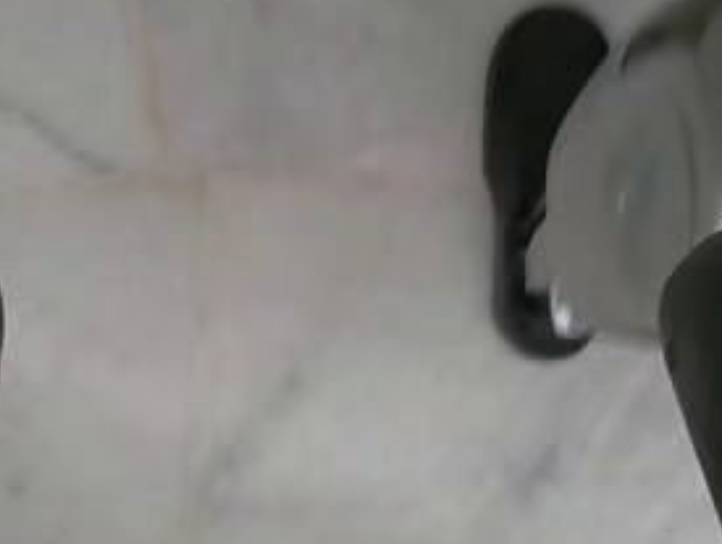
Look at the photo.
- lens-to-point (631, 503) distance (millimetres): 627
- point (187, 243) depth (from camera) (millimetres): 602
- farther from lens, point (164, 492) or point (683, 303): point (164, 492)
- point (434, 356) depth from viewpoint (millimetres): 611
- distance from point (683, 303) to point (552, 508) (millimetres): 544
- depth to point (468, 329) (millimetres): 607
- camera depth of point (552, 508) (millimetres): 629
